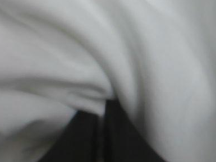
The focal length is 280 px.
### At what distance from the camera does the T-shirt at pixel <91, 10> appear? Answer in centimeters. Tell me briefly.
It's 9.5 centimeters away.

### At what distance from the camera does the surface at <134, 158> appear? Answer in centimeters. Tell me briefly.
It's 7.8 centimeters away.

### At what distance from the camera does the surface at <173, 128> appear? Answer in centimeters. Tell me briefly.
It's 11.1 centimeters away.

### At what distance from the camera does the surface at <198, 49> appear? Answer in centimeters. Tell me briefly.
It's 11.2 centimeters away.

